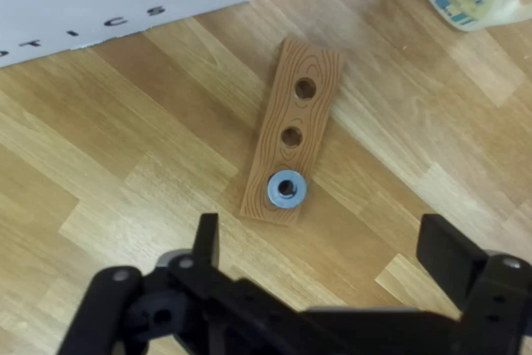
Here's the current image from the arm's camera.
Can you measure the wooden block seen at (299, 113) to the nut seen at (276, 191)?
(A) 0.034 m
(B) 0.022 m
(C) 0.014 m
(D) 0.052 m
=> (D) 0.052 m
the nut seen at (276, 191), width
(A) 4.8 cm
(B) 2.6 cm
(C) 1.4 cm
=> (B) 2.6 cm
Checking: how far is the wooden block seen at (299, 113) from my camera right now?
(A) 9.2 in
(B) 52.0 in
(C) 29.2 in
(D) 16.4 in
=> (A) 9.2 in
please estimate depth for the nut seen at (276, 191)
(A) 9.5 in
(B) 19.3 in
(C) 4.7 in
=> (A) 9.5 in
